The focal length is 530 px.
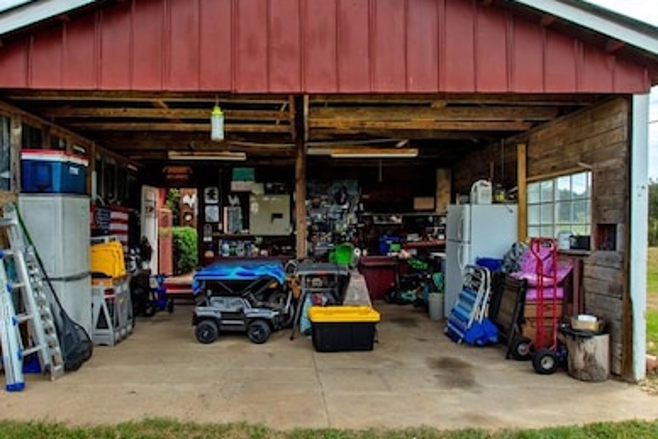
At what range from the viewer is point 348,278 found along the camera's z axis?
724 cm

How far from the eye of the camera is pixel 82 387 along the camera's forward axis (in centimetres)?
460

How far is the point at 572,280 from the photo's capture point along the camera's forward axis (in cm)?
592

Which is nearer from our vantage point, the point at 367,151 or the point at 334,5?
the point at 334,5

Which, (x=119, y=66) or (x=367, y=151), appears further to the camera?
(x=367, y=151)

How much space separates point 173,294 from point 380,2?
6930mm

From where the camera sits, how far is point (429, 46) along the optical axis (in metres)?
4.78

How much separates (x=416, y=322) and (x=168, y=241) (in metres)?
7.08

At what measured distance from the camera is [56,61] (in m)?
4.56

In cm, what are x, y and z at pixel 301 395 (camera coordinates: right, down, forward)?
(-24, 145, 442)

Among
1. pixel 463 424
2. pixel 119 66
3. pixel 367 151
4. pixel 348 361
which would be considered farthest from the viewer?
pixel 367 151

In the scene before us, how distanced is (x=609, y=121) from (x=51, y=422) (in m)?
5.52

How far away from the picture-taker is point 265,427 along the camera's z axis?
369 centimetres

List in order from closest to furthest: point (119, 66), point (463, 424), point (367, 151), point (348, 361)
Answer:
point (463, 424), point (119, 66), point (348, 361), point (367, 151)

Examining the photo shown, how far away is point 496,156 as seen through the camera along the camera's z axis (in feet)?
27.6

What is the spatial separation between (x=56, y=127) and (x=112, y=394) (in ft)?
12.1

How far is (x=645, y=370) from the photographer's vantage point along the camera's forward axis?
16.5 ft

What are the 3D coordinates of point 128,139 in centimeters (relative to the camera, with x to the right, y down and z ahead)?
(-311, -124, 808)

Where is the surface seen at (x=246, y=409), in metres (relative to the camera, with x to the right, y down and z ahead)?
(-0.63, 1.44, 4.09)

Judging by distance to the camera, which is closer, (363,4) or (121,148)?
(363,4)

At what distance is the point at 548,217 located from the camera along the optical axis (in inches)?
273

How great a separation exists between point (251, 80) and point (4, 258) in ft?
9.46

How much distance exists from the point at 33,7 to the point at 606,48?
16.4ft
